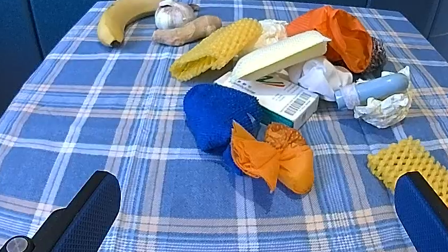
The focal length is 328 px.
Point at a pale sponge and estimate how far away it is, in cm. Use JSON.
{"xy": [281, 54], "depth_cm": 28.1}
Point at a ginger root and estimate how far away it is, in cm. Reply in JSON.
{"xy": [188, 30], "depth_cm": 40.1}
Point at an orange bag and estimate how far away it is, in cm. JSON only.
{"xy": [337, 35], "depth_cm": 30.2}
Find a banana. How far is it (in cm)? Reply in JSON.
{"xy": [125, 17], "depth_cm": 42.3}
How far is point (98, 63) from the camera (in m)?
0.357
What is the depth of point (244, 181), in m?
0.241
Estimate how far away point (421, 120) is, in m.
0.314
